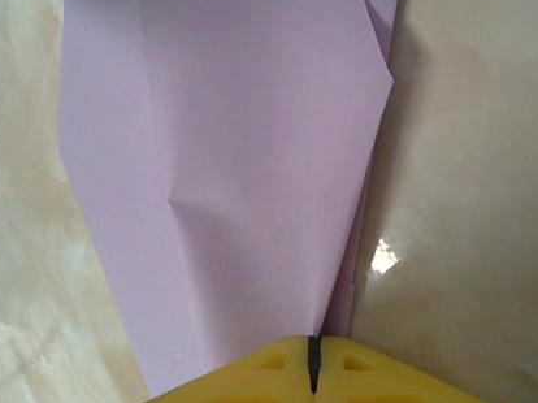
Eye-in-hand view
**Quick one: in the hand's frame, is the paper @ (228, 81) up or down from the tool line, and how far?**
4.5 cm up

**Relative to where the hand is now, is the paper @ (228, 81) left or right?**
Left

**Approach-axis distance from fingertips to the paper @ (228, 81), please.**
3.0 cm

